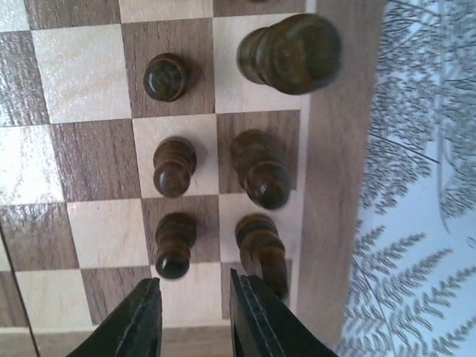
fingertips to the dark pawn located at <175, 236>	2.6 cm.
